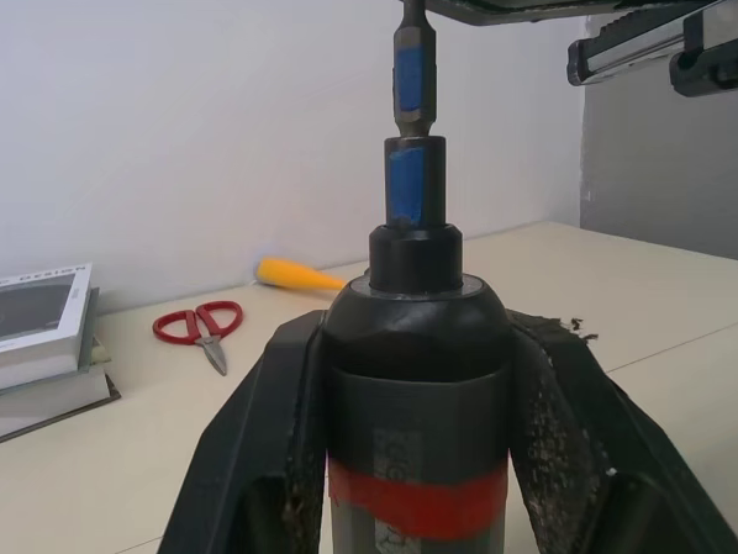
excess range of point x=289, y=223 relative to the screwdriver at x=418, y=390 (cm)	55.0
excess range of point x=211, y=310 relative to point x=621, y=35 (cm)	43.6
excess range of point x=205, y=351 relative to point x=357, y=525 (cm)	35.3
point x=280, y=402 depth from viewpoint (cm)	6.8
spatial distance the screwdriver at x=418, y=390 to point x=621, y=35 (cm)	9.9
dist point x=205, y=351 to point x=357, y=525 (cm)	38.3
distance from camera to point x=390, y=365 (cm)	7.8
